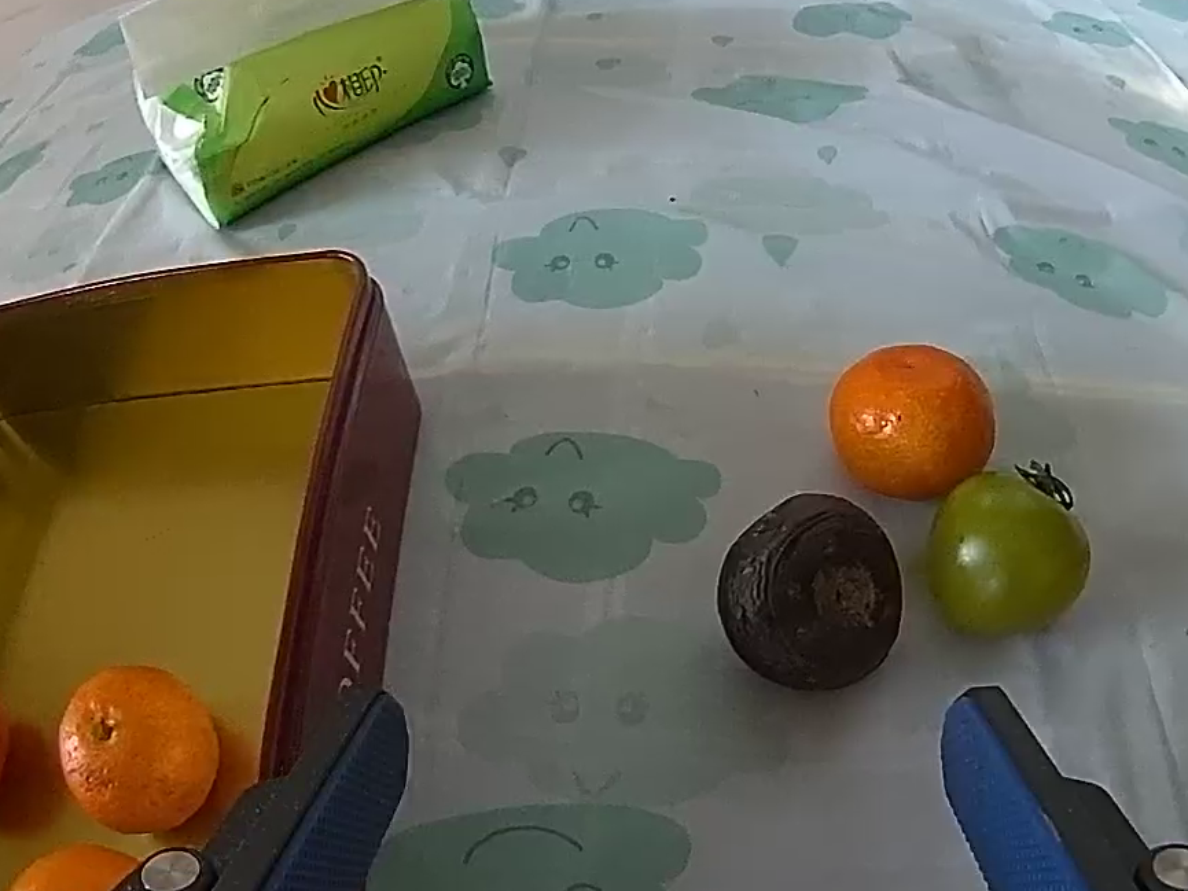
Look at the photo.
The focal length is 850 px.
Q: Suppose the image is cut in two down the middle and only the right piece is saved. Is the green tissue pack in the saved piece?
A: No.
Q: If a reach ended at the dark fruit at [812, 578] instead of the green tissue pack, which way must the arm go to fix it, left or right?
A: Left.
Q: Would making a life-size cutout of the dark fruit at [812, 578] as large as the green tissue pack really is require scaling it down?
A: No.
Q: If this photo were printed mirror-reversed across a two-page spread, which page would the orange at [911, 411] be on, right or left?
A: Left.
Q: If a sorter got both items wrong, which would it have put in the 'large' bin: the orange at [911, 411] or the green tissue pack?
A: The orange.
